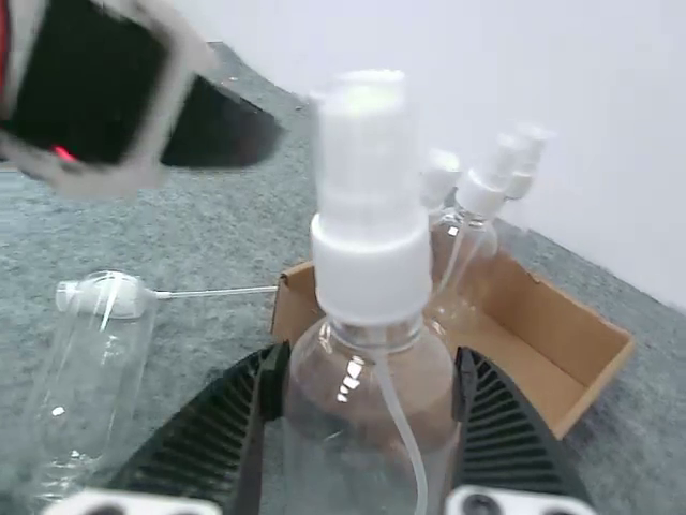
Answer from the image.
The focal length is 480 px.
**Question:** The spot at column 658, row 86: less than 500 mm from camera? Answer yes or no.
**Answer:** yes

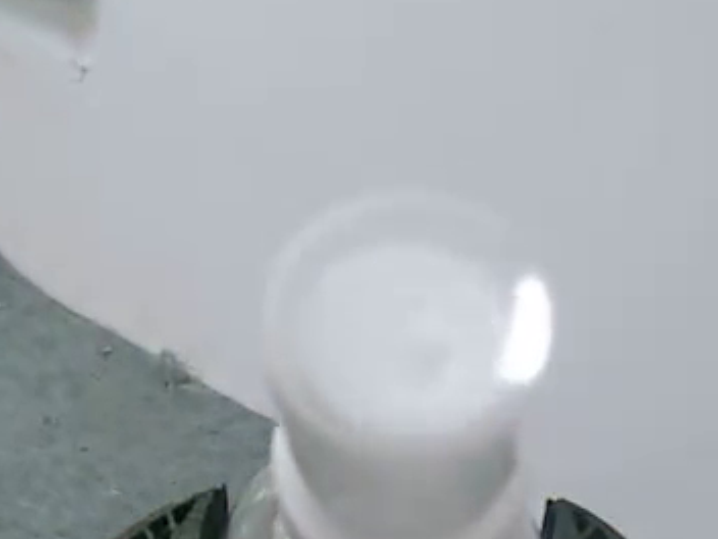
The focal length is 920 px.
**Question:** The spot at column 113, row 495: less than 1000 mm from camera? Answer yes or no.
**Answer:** yes

